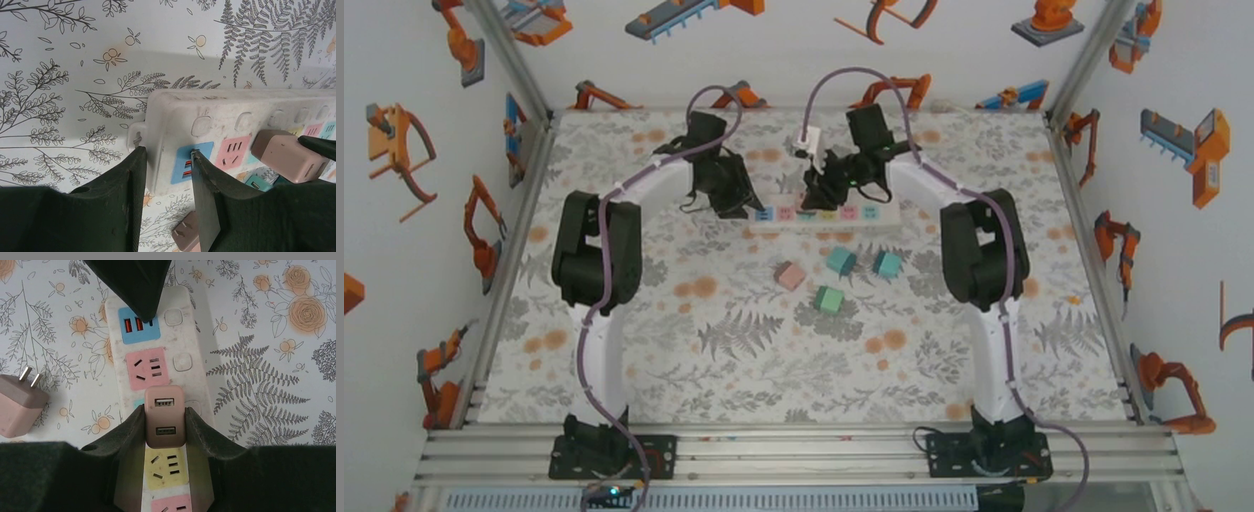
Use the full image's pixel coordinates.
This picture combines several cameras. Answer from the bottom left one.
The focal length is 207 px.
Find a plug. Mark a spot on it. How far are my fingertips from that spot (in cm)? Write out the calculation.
Where the fingertips would meet: at (166, 411), depth ≈ 14.9 cm
Plug: at (165, 431), depth ≈ 12.8 cm
Forward = object depth - fingertip depth = 12.8 - 14.9 = -2.1 cm
Right of the fingertips ≈ -0.1 cm
Down from the fingertips ≈ 0.9 cm
Total distance = sqrt(forward^2 + right^2 + down^2) = sqrt((-2.1)^2 + (-0.1)^2 + 0.9^2) = 2.3 cm
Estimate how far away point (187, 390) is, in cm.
17.8
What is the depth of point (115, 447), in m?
0.075
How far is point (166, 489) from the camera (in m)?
0.170
